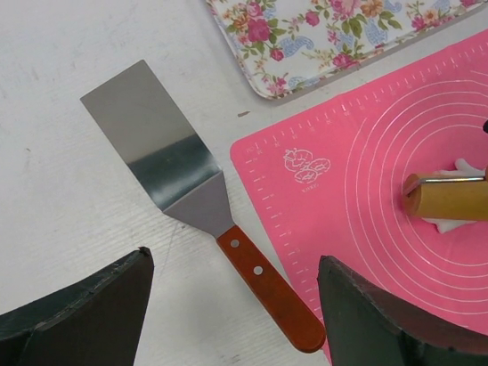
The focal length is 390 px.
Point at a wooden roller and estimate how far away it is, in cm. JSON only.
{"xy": [446, 200], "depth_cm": 33.9}
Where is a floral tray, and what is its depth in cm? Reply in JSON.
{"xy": [299, 39], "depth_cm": 38.4}
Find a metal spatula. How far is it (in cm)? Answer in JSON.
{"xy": [131, 107], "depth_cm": 36.4}
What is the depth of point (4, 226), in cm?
34.3
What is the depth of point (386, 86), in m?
0.39
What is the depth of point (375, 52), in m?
0.38
